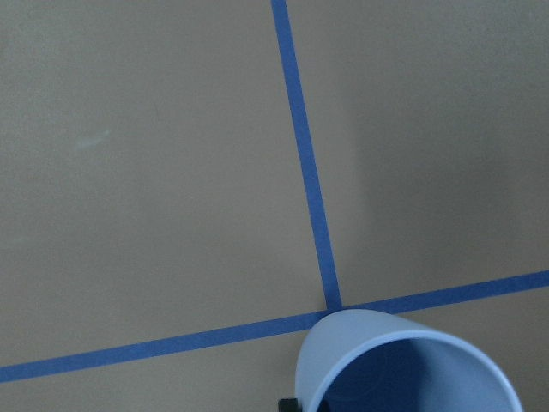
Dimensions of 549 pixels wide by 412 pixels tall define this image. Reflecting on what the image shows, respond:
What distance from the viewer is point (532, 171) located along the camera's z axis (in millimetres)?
264

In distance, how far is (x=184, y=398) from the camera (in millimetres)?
260

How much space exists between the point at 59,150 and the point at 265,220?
0.15 meters

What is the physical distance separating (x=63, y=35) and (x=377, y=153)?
0.23m

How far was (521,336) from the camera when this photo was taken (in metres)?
0.26

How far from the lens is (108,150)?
0.897 feet

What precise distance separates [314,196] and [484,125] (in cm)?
12.3

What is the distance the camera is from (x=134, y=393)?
0.857 feet

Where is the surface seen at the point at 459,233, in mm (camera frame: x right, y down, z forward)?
(121, 16, 262)

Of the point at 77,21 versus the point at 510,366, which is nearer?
the point at 510,366

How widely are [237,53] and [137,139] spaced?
0.09m

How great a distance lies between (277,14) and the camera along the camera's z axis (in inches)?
10.89

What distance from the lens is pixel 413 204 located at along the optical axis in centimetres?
26.5

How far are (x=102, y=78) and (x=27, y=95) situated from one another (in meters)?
0.06

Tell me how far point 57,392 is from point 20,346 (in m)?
0.04

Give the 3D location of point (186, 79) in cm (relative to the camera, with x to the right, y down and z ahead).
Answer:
(-6.1, -8.9, 27.5)

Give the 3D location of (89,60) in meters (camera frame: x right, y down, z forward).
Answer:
(-0.130, -0.103, 0.279)

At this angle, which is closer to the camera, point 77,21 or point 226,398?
point 226,398

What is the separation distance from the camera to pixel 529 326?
25.7 cm

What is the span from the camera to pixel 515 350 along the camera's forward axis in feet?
0.84
